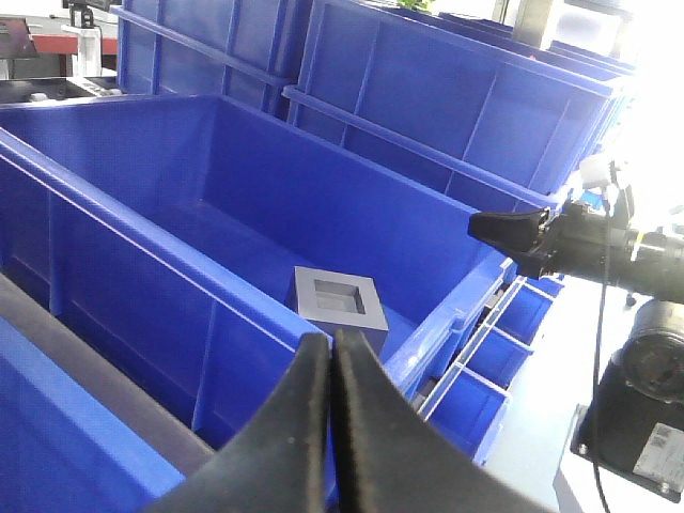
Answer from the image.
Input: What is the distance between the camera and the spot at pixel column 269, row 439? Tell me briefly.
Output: About 0.075 m from the camera.
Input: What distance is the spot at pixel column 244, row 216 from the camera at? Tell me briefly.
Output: About 0.783 m from the camera.
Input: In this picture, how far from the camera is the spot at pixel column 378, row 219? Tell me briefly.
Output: Maybe 0.666 m.
